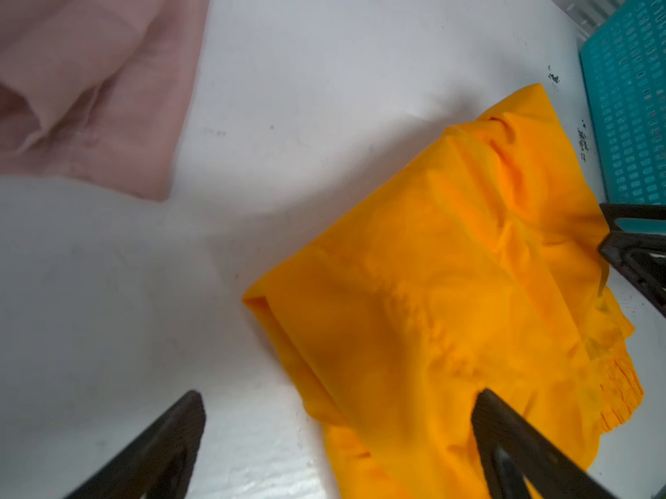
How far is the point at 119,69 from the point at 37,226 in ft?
0.23

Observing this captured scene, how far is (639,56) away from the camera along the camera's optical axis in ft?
1.13

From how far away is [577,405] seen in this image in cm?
16.5

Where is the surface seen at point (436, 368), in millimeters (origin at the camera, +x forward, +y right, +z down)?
(126, 47, 50)

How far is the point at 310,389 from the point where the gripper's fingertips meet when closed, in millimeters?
50

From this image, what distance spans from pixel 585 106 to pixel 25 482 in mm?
627

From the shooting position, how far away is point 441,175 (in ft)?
0.53

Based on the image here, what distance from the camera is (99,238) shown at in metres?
0.12

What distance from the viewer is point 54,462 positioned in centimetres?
10.8

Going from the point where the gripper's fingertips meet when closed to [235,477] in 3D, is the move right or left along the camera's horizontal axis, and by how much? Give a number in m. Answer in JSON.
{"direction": "left", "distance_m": 0.046}

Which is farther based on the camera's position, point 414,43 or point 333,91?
point 414,43

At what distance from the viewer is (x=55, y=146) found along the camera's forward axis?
10.9 cm

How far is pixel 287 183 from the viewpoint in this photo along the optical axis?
6.59 inches

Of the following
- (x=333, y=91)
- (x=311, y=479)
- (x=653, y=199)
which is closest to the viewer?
(x=311, y=479)

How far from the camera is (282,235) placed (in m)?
0.16

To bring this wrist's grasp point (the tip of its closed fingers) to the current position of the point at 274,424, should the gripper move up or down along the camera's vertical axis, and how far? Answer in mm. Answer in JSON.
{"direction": "down", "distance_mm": 34}

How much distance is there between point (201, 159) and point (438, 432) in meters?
0.17

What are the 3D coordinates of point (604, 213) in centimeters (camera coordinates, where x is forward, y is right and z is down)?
(22.3, 22.0, -2.7)

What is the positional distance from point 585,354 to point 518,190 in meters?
0.11

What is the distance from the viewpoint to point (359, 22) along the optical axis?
21.7 centimetres

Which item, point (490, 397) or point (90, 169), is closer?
point (490, 397)

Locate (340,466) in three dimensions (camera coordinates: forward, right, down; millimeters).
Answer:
(145, 4, 103)

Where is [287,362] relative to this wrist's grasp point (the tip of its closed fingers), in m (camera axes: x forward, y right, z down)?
(0.047, -0.023, 0.004)

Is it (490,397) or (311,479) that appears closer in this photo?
(490,397)

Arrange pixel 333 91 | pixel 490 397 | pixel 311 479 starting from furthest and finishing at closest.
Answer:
pixel 333 91
pixel 311 479
pixel 490 397

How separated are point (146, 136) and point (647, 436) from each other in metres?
0.55

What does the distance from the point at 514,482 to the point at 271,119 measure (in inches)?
7.25
